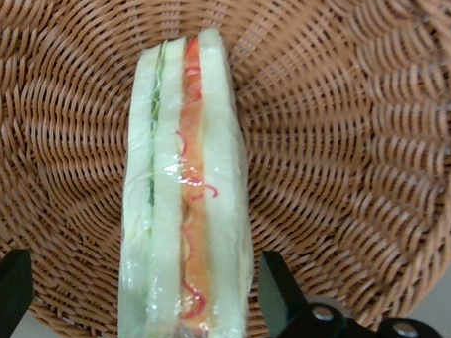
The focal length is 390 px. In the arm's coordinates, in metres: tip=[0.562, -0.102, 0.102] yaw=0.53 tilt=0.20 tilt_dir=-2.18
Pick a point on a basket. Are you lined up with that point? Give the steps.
Basket: at (334, 87)
Where the gripper would land: (148, 255)
Error right in the picture ≈ 0.087 m
Error up in the picture ≈ 0.061 m
Picture right, in the arm's axes = (cos(yaw), sin(yaw)) = (cos(0.53), sin(0.53)) = (0.863, 0.506)
Picture up, in the arm's axes = (-sin(yaw), cos(yaw)) = (-0.506, 0.863)
Move = error right × picture right + error up × picture up = 0.087 × (0.863, 0.506) + 0.061 × (-0.506, 0.863) = (0.044, 0.097) m
New position = tip + move = (0.562, -0.102) + (0.044, 0.097) = (0.606, -0.005) m
Length of the move = √(0.044² + 0.097²) = 0.107 m
Lined up (within 0.02 m)? 0.107 ≥ 0.02, so no
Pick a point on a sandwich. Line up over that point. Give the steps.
Sandwich: at (184, 207)
Where the gripper would land: (148, 255)
Error right in the picture ≈ 0.015 m
Error up in the picture ≈ 0.021 m
Picture right, in the arm's axes = (cos(yaw), sin(yaw)) = (cos(0.53), sin(0.53)) = (0.863, 0.506)
Picture up, in the arm's axes = (-sin(yaw), cos(yaw)) = (-0.506, 0.863)
Move = error right × picture right + error up × picture up = 0.015 × (0.863, 0.506) + 0.021 × (-0.506, 0.863) = (0.002, 0.026) m
New position = tip + move = (0.562, -0.102) + (0.002, 0.026) = (0.564, -0.076) m
Length of the move = √(0.002² + 0.026²) = 0.026 m
Lined up to begin with (within 0.02 m)? 0.026 ≥ 0.02, so no
